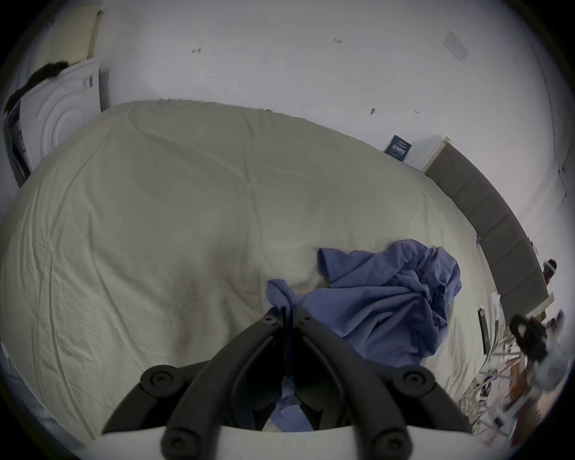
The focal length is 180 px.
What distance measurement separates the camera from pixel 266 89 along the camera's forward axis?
2.273ft

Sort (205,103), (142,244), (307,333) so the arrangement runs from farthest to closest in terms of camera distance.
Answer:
1. (205,103)
2. (142,244)
3. (307,333)

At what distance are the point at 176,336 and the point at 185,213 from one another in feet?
0.549

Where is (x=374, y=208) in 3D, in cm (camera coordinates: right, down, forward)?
(21.2, -5.3, 39.1)

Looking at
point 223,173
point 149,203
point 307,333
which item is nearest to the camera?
point 307,333

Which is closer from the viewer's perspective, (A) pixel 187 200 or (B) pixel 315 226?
(A) pixel 187 200

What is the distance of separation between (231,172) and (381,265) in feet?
1.042

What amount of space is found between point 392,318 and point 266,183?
31.4 centimetres

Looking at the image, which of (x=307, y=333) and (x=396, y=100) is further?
(x=396, y=100)

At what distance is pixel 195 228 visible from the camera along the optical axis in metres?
0.222

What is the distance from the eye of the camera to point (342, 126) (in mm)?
859

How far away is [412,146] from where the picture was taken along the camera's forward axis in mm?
920

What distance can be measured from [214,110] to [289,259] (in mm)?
659

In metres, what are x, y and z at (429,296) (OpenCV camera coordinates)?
(0.263, 0.122, 0.239)

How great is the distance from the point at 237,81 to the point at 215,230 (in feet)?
2.822

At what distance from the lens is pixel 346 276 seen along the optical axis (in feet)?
0.759

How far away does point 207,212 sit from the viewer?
0.797ft

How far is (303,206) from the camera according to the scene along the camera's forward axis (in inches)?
12.28

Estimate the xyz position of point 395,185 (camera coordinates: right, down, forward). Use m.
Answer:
(0.392, -0.163, 0.550)

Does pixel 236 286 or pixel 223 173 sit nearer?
pixel 236 286

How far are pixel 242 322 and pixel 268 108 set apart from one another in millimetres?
946

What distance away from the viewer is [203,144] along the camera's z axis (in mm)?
355

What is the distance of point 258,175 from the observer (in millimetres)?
330
